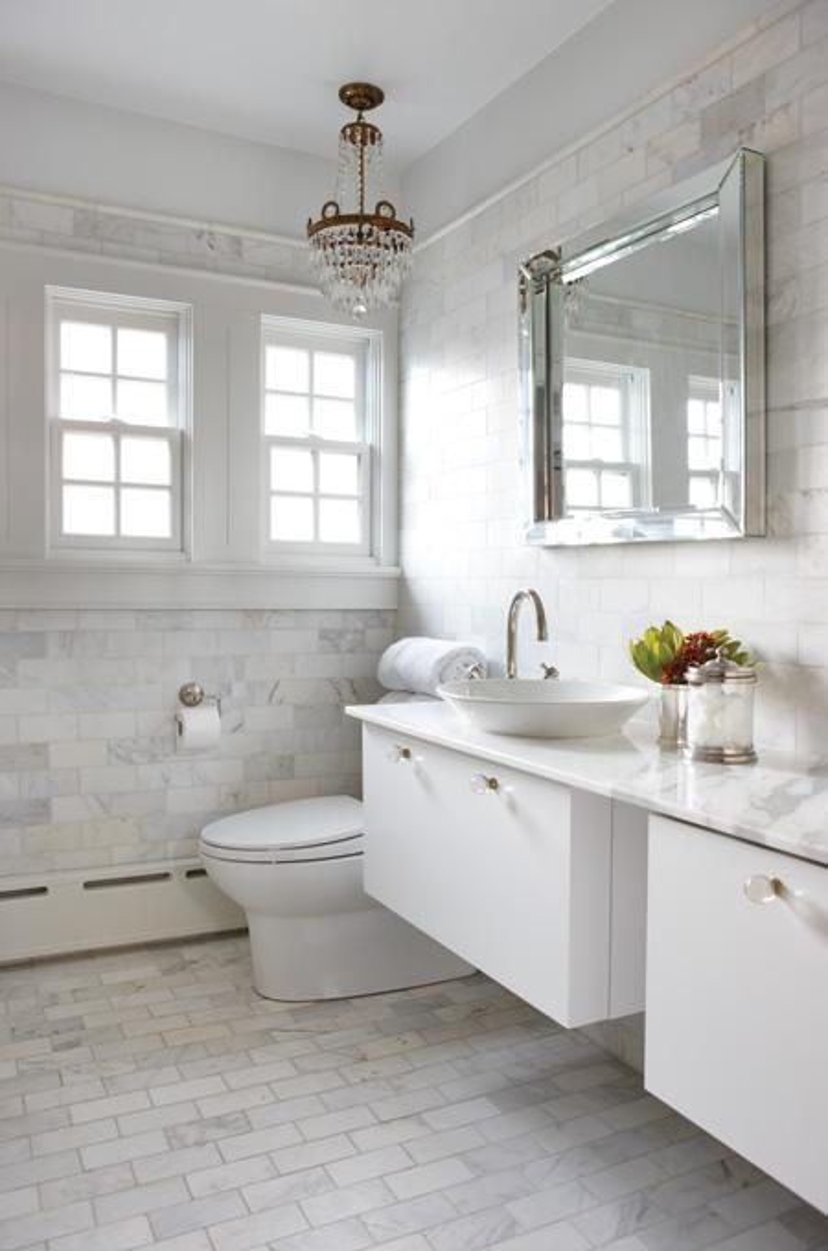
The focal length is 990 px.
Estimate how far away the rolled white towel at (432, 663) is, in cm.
304.1
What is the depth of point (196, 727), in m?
3.154
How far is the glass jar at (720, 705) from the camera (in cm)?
184.2
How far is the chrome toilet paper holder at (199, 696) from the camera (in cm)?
323.6
